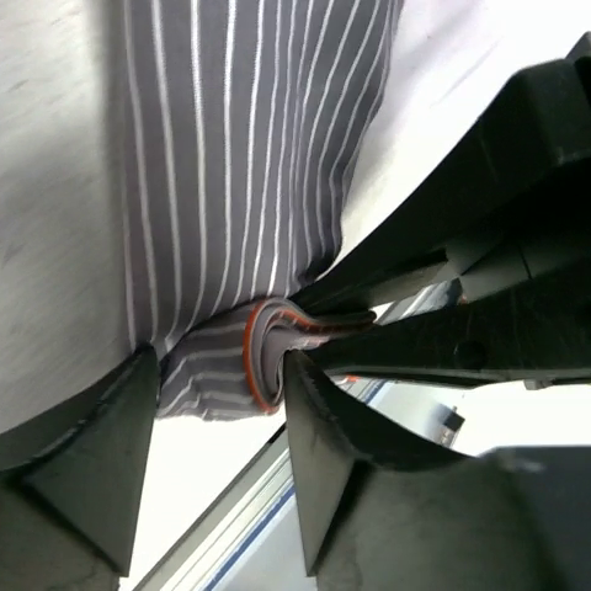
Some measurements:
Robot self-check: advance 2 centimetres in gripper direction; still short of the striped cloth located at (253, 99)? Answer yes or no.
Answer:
Yes.
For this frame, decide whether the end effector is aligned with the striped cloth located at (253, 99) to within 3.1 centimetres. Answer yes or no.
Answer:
No.
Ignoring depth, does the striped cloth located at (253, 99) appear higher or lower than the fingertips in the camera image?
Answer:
Higher.
